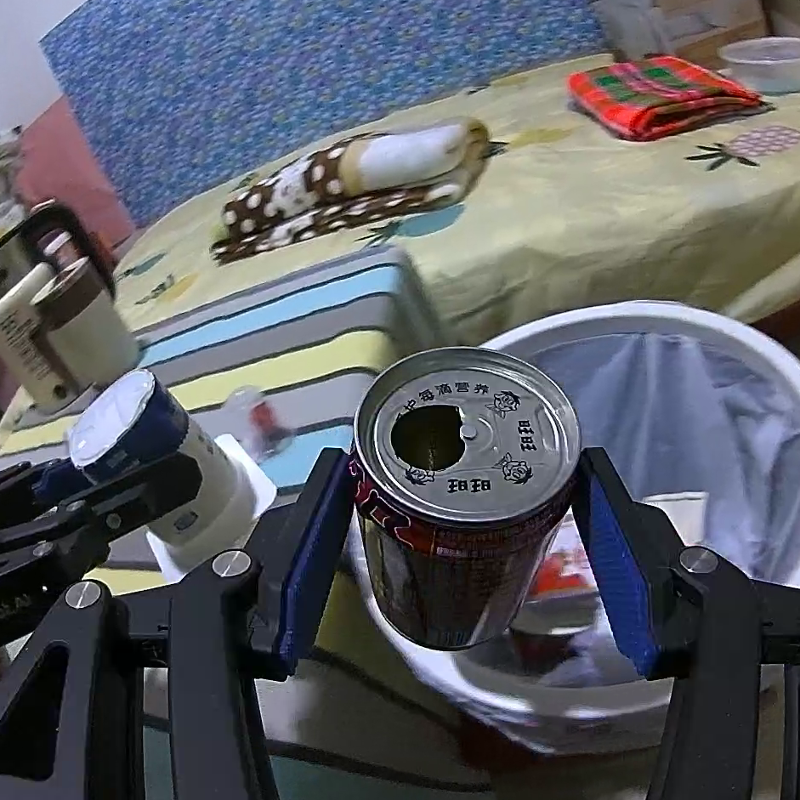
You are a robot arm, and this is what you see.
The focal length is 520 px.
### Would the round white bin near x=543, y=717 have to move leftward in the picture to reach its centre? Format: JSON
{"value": "yes"}

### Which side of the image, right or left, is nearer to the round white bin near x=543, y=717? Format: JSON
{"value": "right"}

